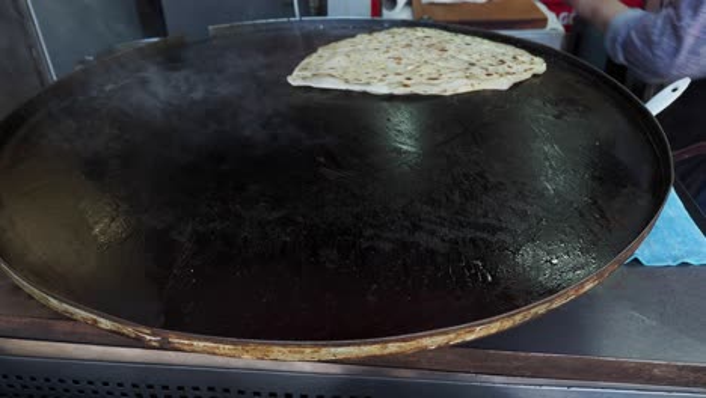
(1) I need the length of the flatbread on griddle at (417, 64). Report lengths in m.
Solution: 0.400 m.
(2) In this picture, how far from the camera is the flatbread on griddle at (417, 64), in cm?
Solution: 125.4 cm.
